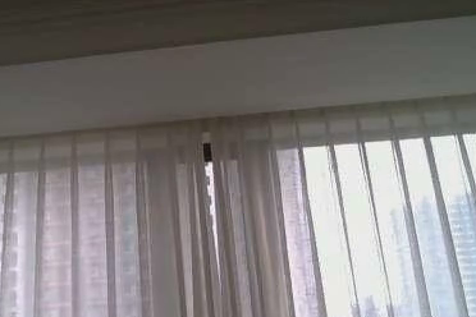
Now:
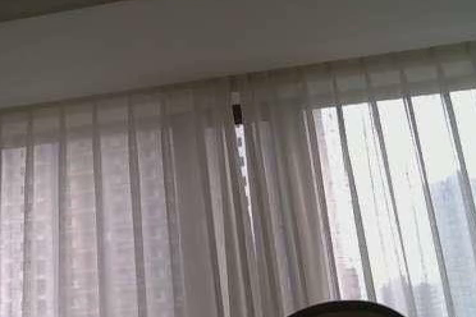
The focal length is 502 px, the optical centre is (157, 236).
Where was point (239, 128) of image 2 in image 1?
[209, 166]
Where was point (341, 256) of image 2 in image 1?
[298, 291]
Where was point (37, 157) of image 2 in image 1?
[17, 187]
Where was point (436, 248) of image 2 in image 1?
[384, 285]
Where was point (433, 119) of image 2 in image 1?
[384, 164]
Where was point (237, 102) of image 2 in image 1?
[207, 142]
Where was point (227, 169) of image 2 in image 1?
[196, 205]
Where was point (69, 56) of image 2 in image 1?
[52, 98]
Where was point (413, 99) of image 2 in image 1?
[367, 144]
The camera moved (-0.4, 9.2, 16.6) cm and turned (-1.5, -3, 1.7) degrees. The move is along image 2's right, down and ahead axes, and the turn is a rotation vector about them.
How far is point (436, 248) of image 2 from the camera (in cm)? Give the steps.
Same point in image 1: (384, 285)
Lens distortion: small
Corrected for the turn = (384, 285) rotated by (1.5, 3, -1.7) degrees = (417, 266)
Shift in x = 417 - 436 = -19 px
Pixels from centre = 417 - 157 = 260 px
Depth = (focal length × move right - pixels from centre × move ahead) / shift = (502 × (-0.4) - 260 × 16.6) / (-19) = (-200.8 - 4316) / (-19) = -4516.8 / (-19) = 237.7 cm
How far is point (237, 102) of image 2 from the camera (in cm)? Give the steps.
Same point in image 1: (207, 142)
Lens distortion: small
Corrected for the turn = (207, 142) rotated by (1.5, 3, -1.7) degrees = (231, 126)
Shift in y = 126 - 102 = 24 px
Pixels from centre = 126 - 236 = -110 px
Depth = (focal length × move down - pixels from centre × move ahead) / shift = (502 × 9.2 - (-110) × 16.6) / 24 = (4618.4 - (-1826)) / 24 = 6444.4 / 24 = 268.5 cm
